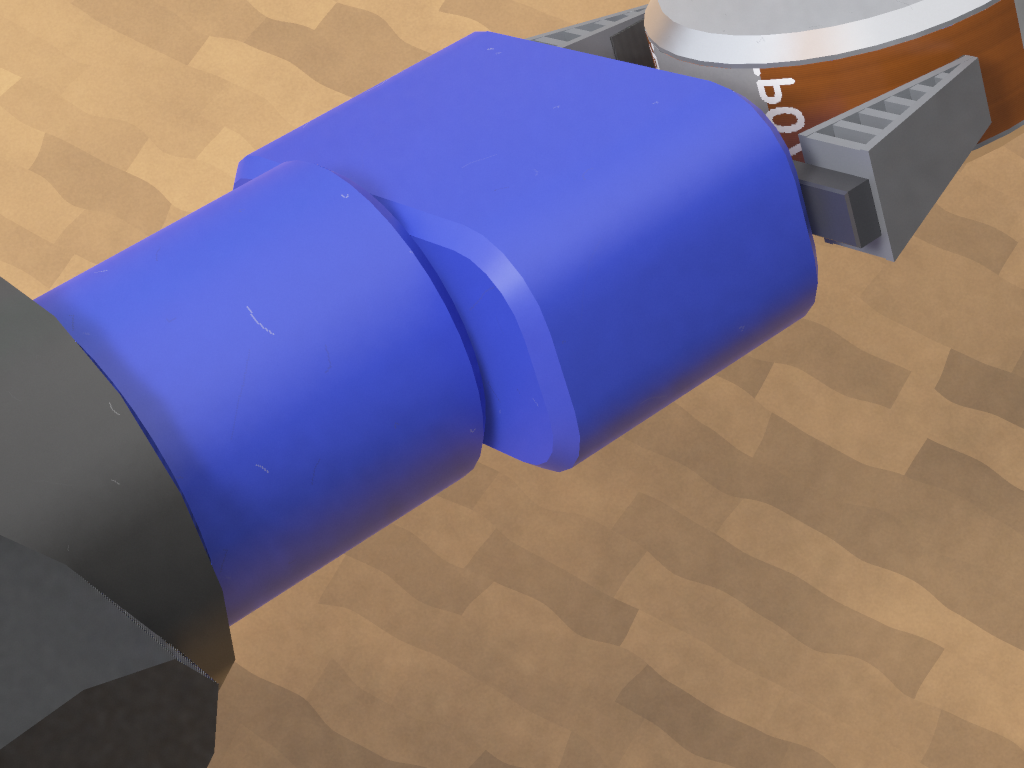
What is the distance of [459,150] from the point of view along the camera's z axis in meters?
0.446

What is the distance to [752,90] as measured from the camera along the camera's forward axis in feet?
1.561

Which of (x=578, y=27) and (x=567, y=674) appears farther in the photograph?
(x=567, y=674)

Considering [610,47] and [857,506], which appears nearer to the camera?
[610,47]

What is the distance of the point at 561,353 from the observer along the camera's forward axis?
1.361ft

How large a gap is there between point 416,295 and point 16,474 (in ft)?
0.254

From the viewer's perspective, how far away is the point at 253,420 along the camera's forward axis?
0.407 m

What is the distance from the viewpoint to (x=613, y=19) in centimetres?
53.1

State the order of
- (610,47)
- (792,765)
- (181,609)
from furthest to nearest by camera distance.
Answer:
(792,765)
(610,47)
(181,609)

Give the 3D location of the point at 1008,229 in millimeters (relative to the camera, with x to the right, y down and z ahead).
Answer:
(131, -41, 655)

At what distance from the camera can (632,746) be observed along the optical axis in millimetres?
593

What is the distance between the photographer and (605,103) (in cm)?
44.6

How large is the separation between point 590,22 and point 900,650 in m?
0.177

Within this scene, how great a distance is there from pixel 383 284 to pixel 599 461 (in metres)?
0.214

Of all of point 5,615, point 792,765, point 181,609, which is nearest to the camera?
point 5,615

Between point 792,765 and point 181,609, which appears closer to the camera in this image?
point 181,609

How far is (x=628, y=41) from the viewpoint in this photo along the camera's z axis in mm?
527

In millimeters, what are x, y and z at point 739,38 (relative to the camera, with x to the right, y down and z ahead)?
(43, -66, 476)

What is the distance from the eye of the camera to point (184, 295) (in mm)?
413

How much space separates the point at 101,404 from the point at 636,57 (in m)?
0.181

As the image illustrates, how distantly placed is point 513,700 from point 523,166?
20.2 centimetres

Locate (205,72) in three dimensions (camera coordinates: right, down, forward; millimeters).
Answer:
(-84, -85, 680)
